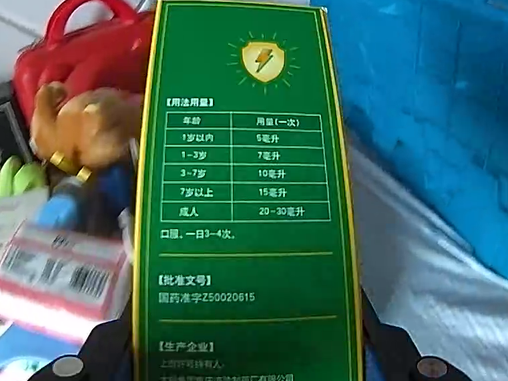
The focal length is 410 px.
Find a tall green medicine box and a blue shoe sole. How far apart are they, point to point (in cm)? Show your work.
Tall green medicine box: at (247, 267), depth ≈ 9.1 cm
Blue shoe sole: at (5, 355), depth ≈ 29.1 cm
Gap in the image plane ≈ 25.0 cm
Depth gap = 29.1 - 9.1 = 20.0 cm
Distance = √(gap in the image plane² + depth gap²) = √(25.0² + 20.0²) = 32.0 cm
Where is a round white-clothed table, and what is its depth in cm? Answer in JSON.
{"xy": [481, 300], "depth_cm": 37.0}
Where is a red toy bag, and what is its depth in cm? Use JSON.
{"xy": [87, 53], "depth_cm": 55.0}
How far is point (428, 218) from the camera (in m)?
0.476
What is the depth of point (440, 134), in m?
0.402
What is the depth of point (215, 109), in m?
0.095
